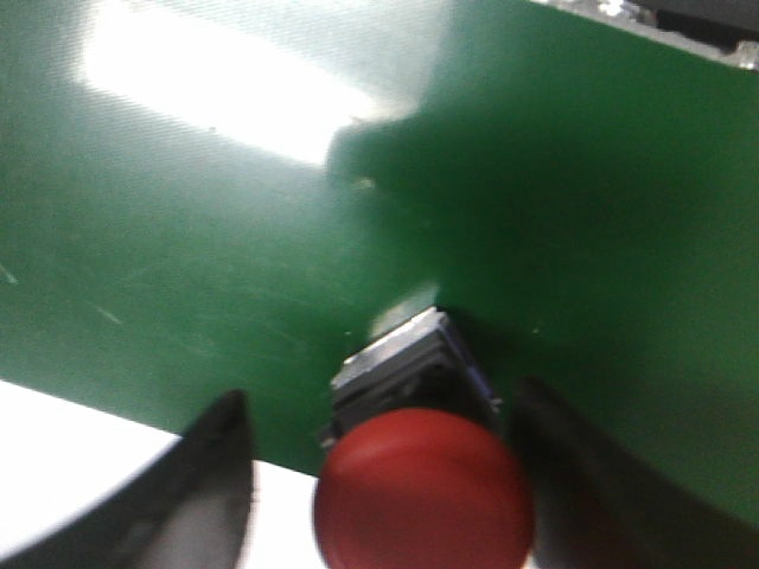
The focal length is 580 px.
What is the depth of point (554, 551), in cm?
8.5
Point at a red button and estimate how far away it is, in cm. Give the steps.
Location: (422, 491)
Opposite edges: (317, 488), (528, 488)
Apparent size = 528 - 317 = 211 px
Real size ≈ 3.4 cm
Distance from the camera = focal length × real size / apparent size = 580 × 3.4 / 211 = 9.3 cm
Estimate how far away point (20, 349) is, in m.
0.179
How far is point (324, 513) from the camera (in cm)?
9.0
